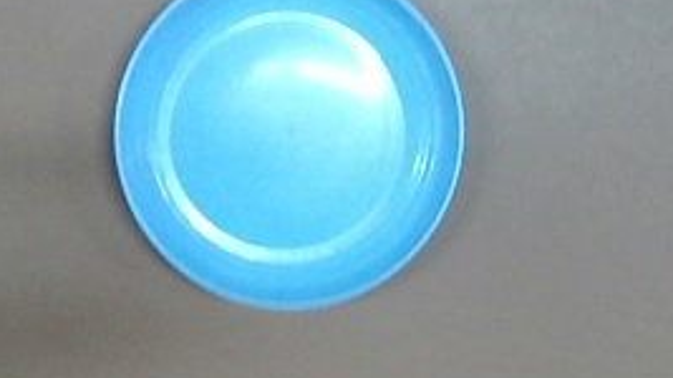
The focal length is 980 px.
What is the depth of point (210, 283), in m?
0.565
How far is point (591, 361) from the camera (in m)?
0.605
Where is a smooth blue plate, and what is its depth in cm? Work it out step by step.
Position in the image: (288, 124)
Endpoints: (114, 132), (462, 132)
Size in the image = 462 - 114 = 348 px
Physical size ≈ 19.7 cm
Distance = focal length × physical size / size in the image = 980 × 19.7 / 348 = 55.5 cm
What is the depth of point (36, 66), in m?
0.560
